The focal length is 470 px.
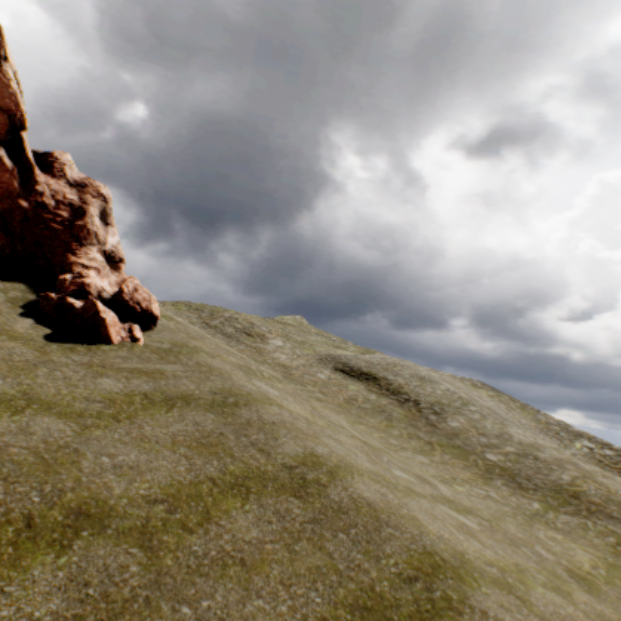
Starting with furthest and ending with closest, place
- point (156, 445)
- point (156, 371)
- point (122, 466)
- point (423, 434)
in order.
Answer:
point (423, 434) > point (156, 371) > point (156, 445) > point (122, 466)

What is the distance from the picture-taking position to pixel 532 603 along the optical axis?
882cm

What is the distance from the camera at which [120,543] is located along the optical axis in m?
6.51

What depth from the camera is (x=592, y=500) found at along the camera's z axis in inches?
858

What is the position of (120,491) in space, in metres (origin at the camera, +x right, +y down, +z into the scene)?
(-3.07, 2.95, 7.47)

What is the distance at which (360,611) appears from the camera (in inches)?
262

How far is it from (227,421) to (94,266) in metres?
8.51

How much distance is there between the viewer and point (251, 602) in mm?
6282

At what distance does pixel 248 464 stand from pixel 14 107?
546 inches

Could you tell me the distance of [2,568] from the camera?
18.3 ft

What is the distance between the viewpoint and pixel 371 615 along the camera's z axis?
6.62 m

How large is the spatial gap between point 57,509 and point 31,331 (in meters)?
6.64

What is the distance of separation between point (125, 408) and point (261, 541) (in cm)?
430

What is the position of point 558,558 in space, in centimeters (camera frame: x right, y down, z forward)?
(802, 810, 1526)

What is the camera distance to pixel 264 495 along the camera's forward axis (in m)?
8.52

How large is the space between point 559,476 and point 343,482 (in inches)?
752

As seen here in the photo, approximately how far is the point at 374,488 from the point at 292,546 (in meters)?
3.28

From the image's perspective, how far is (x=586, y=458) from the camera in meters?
39.7

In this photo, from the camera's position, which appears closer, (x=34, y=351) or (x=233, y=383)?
(x=34, y=351)

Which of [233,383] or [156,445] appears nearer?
[156,445]

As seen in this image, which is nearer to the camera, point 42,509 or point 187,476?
point 42,509

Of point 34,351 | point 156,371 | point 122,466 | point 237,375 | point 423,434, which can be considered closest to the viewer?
point 122,466

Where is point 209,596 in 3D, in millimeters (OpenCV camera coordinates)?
(-1359, 3860, 6174)
